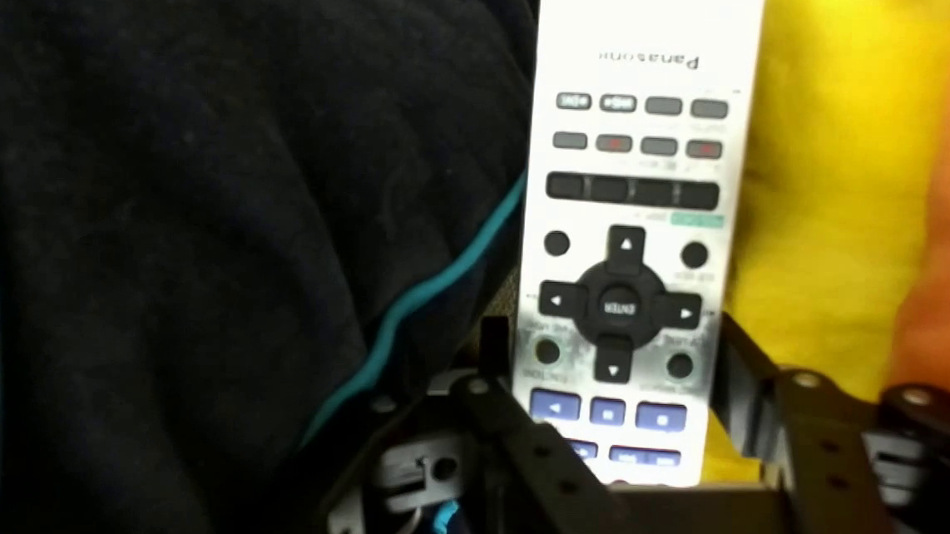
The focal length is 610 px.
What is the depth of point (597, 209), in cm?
14.4
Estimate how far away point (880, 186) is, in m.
0.15
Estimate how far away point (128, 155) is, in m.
0.09
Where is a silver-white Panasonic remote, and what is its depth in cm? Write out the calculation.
Location: (649, 33)
Endpoints: (525, 209), (732, 235)
Size in the image = √((732 − 525)² + (235 − 209)²) = 209 px
Real size ≈ 4.8 cm
Depth = focal length × real size / size in the image = 610 × 4.8 / 209 = 14.0 cm
